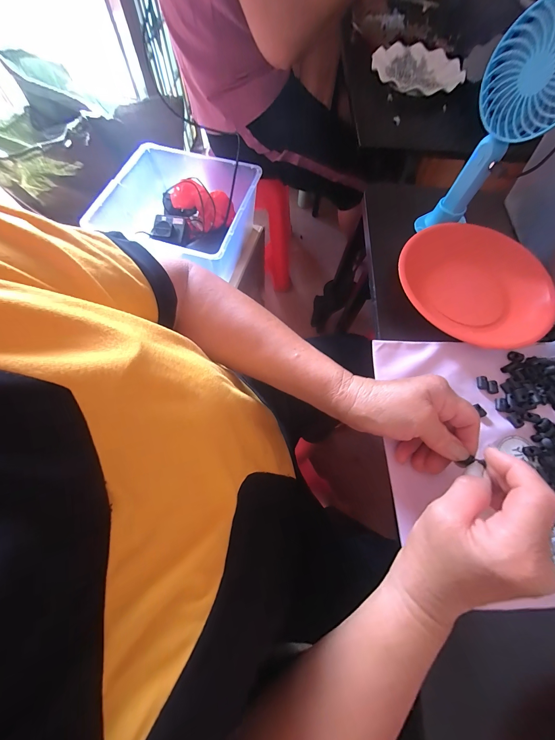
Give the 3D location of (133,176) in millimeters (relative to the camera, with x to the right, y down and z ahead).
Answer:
(-376, -505, 713)

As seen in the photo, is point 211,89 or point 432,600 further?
point 211,89

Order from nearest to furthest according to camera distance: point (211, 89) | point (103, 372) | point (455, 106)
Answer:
point (103, 372)
point (455, 106)
point (211, 89)

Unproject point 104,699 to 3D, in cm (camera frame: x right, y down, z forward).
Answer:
(-7.7, 14.6, 12.1)

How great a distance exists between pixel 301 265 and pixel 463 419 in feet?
4.190

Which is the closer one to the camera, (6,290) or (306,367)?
(6,290)

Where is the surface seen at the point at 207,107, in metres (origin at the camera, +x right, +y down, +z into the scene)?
(-0.175, -0.656, 0.684)

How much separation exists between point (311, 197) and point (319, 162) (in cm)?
70.4

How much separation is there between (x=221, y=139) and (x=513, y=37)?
69.5cm

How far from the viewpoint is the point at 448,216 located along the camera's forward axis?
1.288 feet

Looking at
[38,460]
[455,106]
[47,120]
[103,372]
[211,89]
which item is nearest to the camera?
[38,460]

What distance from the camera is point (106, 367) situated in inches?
5.72

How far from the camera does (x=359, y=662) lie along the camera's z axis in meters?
0.203

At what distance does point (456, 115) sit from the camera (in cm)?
53.2

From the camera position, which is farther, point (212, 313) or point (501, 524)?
point (212, 313)

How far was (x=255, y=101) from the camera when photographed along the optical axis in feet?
2.245

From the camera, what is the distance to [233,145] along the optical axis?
0.730 m

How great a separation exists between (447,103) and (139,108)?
896 mm

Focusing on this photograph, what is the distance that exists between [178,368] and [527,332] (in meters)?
0.392

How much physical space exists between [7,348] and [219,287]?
7.68 inches

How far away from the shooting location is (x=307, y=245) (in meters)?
1.398

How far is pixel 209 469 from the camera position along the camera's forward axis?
7.21 inches

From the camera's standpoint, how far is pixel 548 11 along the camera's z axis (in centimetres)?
24.2
